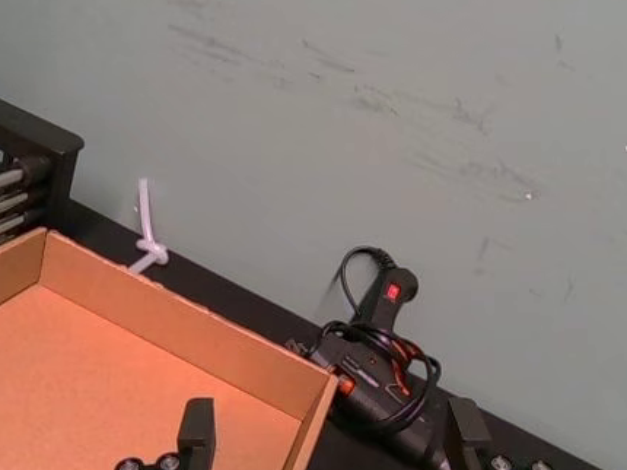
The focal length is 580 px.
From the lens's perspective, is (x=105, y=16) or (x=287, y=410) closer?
(x=287, y=410)

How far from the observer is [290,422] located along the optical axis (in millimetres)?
333

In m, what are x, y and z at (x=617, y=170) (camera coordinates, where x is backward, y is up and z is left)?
(-0.349, 0.039, -0.185)

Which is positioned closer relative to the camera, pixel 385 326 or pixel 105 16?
pixel 385 326

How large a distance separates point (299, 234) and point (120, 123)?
0.528 feet

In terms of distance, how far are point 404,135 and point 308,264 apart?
0.118 m

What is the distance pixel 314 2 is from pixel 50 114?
232 mm

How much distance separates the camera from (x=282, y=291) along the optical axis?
43.9cm

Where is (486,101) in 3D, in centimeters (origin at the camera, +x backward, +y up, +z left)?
(-35.7, 8.3, -10.7)

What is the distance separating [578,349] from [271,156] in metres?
0.250

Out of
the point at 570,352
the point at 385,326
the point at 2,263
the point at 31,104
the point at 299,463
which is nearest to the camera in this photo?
the point at 299,463

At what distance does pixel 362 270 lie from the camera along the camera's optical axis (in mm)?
415

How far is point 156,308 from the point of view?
1.116 feet

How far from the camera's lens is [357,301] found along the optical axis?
1.386 feet

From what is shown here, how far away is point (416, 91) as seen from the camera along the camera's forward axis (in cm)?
36.6

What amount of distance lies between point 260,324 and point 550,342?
202mm

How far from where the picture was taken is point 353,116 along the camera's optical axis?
382 millimetres

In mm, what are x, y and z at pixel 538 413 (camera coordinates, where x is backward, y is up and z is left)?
(-414, -130, -164)

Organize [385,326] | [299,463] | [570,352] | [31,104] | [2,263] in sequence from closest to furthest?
[299,463], [2,263], [385,326], [570,352], [31,104]

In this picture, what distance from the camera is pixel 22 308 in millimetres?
335

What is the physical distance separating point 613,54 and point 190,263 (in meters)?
0.316

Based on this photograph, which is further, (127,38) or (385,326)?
(127,38)

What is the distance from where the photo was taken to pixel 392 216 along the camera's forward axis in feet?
1.303
